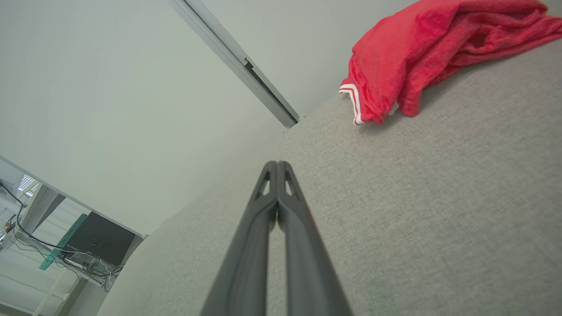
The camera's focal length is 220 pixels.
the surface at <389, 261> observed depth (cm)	16.2
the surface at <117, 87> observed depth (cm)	69.5
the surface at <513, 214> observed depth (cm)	13.2
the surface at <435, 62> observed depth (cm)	21.5
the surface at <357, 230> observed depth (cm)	19.3
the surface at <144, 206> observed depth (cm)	103.2
